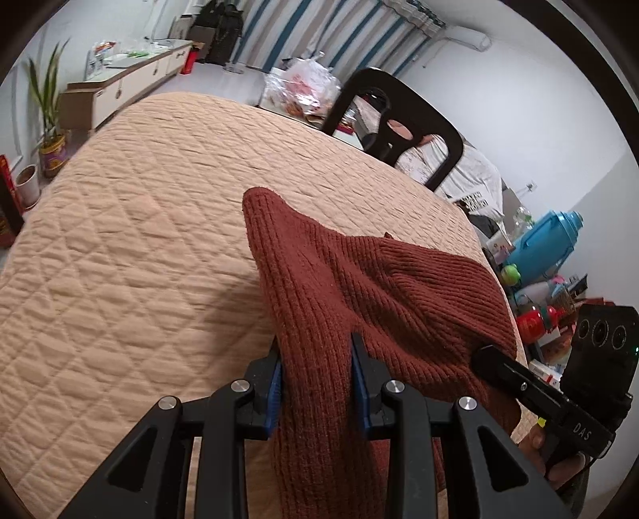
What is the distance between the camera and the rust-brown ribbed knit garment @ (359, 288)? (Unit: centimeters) From the lens, the rust-brown ribbed knit garment @ (359, 288) is about 14.9 centimeters away.
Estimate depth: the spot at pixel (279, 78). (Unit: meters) The distance between the lens and the spot at pixel (279, 78) is 0.952 meters.
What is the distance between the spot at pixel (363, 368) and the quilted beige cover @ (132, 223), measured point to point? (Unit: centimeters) From the spot at pixel (363, 368) to the quilted beige cover @ (132, 223) it is 18.7 centimeters.
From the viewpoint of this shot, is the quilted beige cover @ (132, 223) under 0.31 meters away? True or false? True
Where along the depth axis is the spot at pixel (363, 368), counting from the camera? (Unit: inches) The spot at pixel (363, 368) lies at roughly 3.6 inches from the camera.
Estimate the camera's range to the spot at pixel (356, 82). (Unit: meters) The spot at pixel (356, 82) lies at roughly 0.437 meters from the camera.
